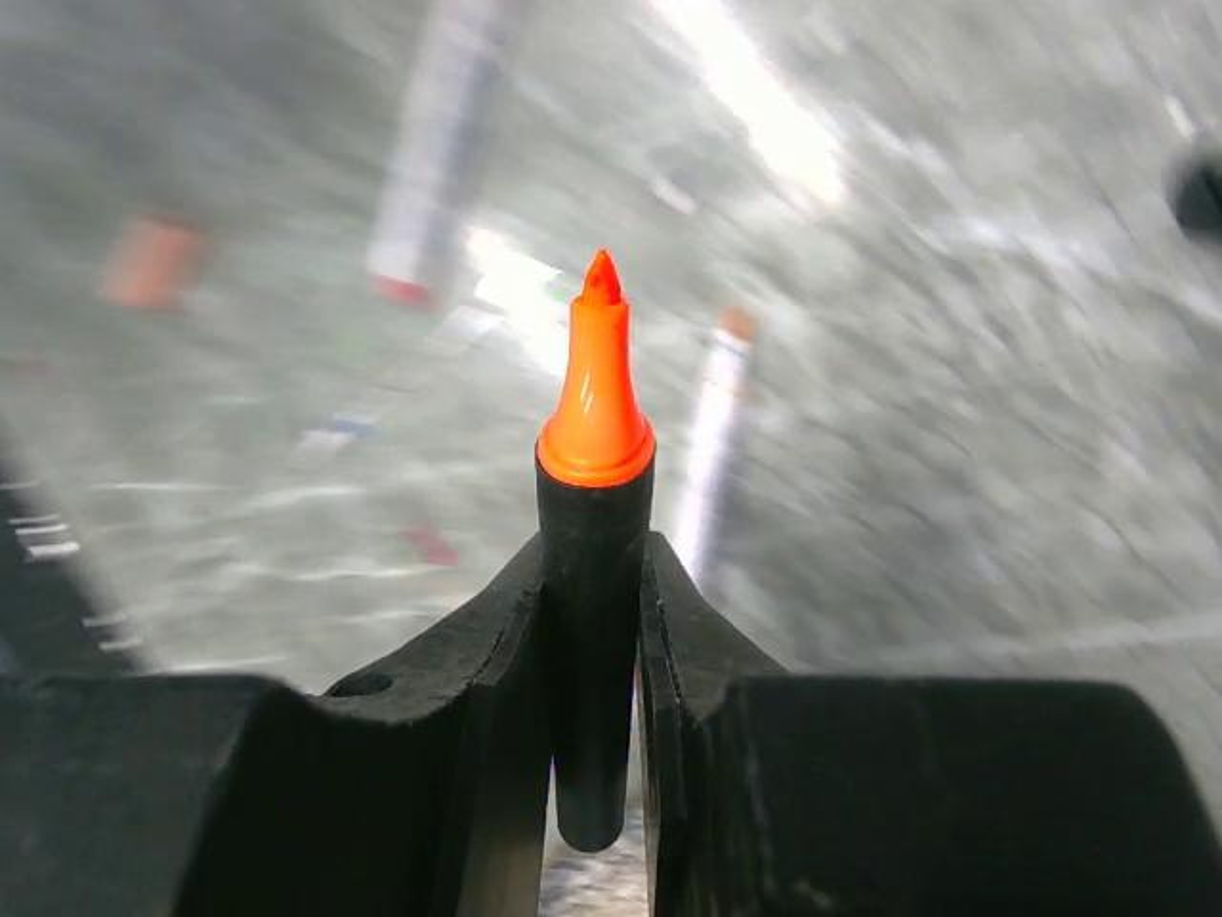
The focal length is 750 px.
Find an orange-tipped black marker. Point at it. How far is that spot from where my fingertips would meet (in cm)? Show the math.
Where the fingertips would meet: pixel (598, 548), depth ≈ 14.9 cm
Orange-tipped black marker: pixel (596, 444), depth ≈ 9.9 cm
Ahead = object depth − fingertip depth = 9.9 − 14.9 = -5.0 cm
Right of the fingertips ≈ 0.2 cm
Down from the fingertips ≈ -2.0 cm
Distance = √(ahead² + right² + down²) = √((-5.0)² + 0.2² + (-2.0)²) = 5.4 cm
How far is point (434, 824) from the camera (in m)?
0.057
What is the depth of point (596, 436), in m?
0.099
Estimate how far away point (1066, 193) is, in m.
0.182
